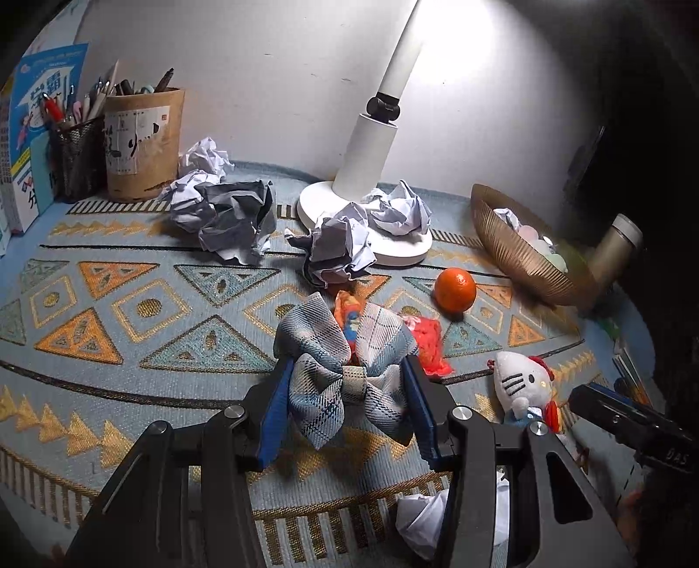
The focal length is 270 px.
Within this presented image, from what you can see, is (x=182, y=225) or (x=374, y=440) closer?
(x=374, y=440)

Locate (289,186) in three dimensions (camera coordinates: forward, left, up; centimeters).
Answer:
(31.8, 7.2, 13.4)

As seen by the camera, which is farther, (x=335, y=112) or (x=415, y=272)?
(x=335, y=112)

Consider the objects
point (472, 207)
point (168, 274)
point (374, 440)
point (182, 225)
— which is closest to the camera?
point (374, 440)

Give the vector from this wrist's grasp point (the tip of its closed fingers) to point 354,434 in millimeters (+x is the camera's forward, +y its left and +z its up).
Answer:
(4, -5, -44)

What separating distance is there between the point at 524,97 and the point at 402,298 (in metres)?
0.426

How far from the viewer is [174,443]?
61 mm

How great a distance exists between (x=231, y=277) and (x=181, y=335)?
6.2 centimetres

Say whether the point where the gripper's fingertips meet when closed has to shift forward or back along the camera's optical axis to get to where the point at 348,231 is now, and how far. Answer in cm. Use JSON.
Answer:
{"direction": "forward", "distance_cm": 4.6}

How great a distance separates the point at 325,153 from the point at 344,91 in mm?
90

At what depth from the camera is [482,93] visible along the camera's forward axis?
0.288m

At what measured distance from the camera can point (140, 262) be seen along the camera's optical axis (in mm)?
168

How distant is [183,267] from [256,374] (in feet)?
0.349

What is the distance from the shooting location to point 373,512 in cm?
10.3

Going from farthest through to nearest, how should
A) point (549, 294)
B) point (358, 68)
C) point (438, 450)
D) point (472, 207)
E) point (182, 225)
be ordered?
1. point (472, 207)
2. point (549, 294)
3. point (358, 68)
4. point (182, 225)
5. point (438, 450)

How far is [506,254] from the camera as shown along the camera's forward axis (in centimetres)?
28.9

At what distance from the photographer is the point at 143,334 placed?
13.1 cm

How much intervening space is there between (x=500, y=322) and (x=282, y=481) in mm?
255

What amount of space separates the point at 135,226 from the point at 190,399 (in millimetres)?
184

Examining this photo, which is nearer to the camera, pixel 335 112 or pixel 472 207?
pixel 335 112

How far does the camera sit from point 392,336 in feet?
0.404

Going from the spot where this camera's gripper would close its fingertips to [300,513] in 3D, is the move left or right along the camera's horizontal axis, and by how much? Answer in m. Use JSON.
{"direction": "left", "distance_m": 0.022}

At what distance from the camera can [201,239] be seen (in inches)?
7.11

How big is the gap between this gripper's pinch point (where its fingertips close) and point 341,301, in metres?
0.062

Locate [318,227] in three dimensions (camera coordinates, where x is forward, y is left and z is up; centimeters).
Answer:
(18.4, 2.0, 4.5)

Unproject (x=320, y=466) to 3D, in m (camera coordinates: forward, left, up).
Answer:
(0.116, 0.013, -0.089)

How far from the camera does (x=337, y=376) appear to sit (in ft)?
0.347
